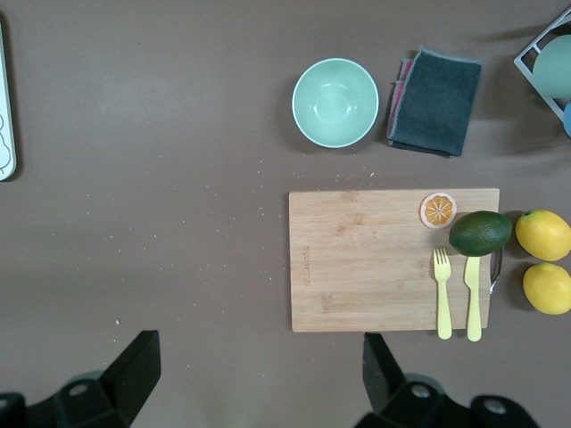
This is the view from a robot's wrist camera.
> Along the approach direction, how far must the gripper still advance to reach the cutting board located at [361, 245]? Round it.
39 cm
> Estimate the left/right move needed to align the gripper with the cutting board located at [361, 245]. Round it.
13 cm to the right
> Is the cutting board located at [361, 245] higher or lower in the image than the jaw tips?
higher
